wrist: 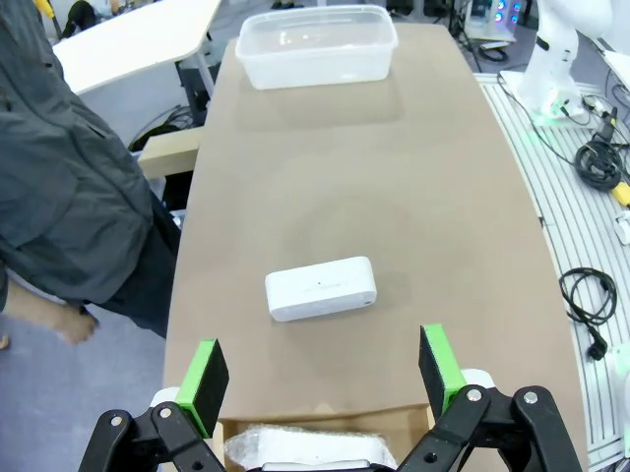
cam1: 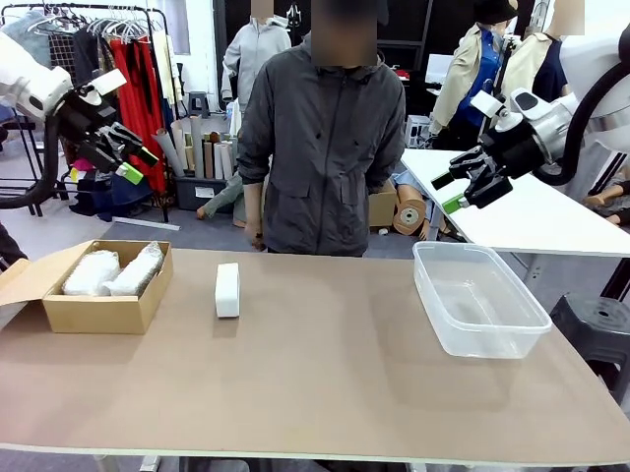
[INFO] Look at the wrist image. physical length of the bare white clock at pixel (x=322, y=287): 0.131 m
